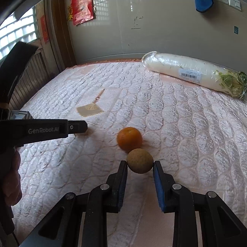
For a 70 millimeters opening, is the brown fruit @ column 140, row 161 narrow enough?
Yes

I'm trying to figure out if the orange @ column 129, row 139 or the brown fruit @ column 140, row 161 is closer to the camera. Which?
The brown fruit

